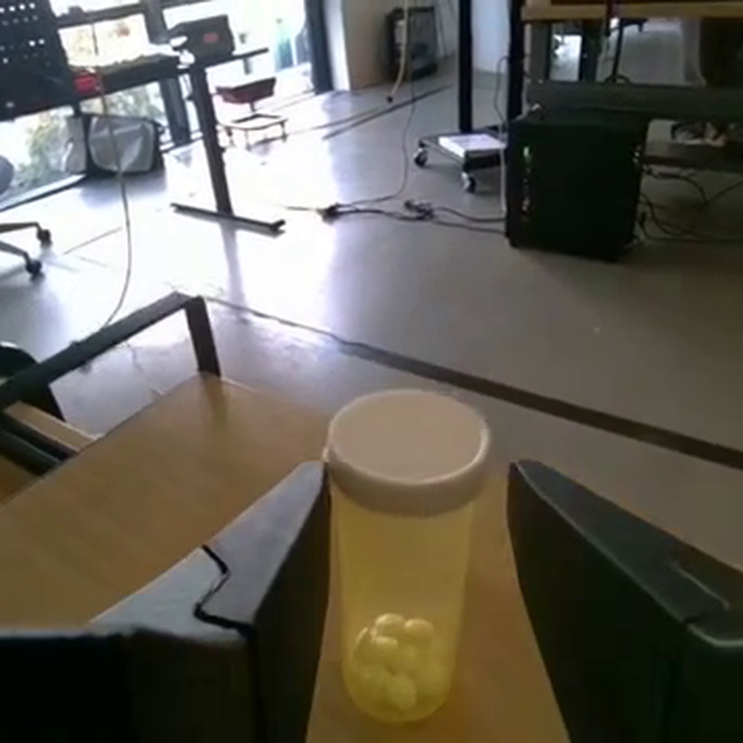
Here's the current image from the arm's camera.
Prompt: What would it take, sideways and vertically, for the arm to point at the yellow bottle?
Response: 0.4 cm to the left; 0.9 cm up

